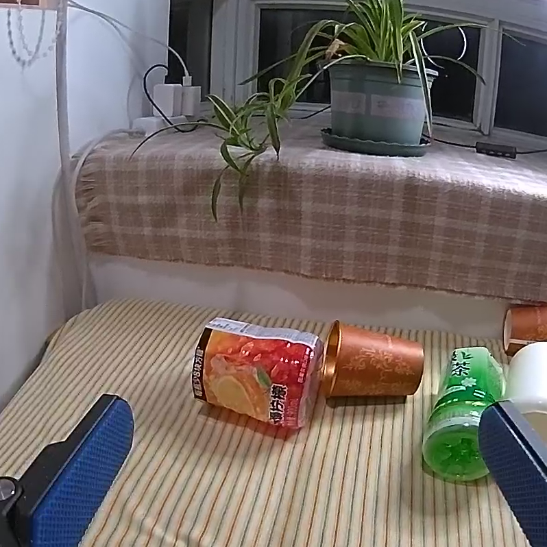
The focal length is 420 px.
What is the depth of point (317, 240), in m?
0.467
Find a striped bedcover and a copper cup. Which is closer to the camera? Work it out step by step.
Striped bedcover: pixel (233, 537), depth ≈ 25.5 cm
Copper cup: pixel (362, 364), depth ≈ 36.5 cm
Compare the depths: 25.5 < 36.5
Closer: striped bedcover
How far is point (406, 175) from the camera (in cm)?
42.7
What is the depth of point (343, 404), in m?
0.388
